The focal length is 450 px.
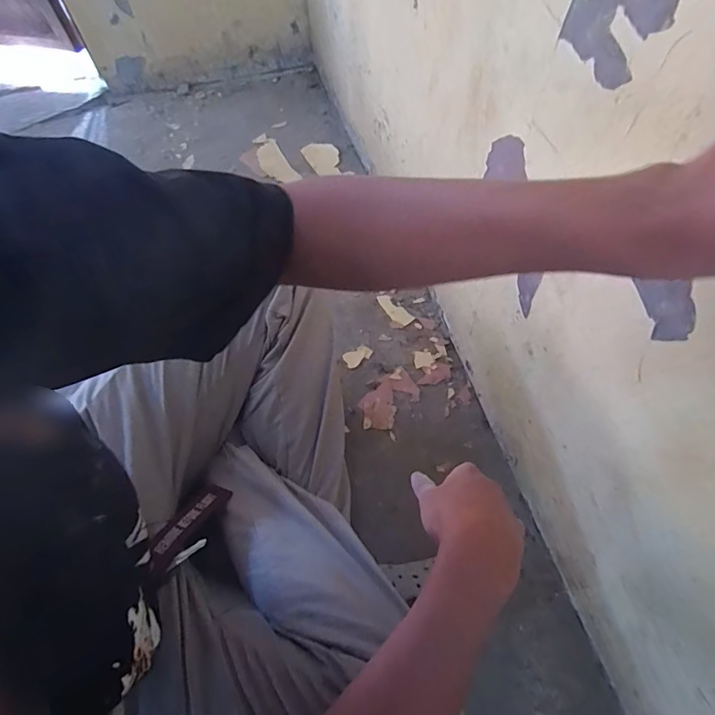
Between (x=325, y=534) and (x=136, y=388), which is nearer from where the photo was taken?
(x=325, y=534)

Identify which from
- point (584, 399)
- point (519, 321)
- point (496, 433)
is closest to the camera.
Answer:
point (584, 399)

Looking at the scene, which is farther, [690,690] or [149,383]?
[149,383]

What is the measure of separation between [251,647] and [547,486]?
0.400 metres

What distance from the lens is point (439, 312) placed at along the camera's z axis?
82.9 centimetres

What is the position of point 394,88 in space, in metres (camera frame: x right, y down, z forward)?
(0.063, -0.455, 0.761)

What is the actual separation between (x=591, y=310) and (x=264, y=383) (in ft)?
1.262

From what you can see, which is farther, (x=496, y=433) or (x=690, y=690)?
(x=496, y=433)

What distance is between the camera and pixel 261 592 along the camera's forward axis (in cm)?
46.0

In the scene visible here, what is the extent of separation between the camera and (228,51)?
4.203 feet

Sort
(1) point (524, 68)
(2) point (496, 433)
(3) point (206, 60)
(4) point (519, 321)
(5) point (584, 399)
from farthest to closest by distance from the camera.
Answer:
(3) point (206, 60) > (2) point (496, 433) > (4) point (519, 321) > (5) point (584, 399) > (1) point (524, 68)

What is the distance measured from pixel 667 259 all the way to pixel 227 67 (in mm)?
1457

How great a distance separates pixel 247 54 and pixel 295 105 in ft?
0.612

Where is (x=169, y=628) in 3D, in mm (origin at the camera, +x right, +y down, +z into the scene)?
(-185, 266, 441)

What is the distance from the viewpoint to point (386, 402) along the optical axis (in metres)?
0.760

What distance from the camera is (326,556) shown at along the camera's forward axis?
46.9cm

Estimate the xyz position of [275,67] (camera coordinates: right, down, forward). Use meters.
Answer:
(-0.240, -0.850, 1.320)

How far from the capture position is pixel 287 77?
1333 millimetres

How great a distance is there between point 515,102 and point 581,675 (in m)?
0.712

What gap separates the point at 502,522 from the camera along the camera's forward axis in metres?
0.320

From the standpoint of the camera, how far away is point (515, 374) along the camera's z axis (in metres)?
0.597

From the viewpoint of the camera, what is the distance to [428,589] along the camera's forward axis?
31.8 centimetres

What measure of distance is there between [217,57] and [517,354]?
127.0cm
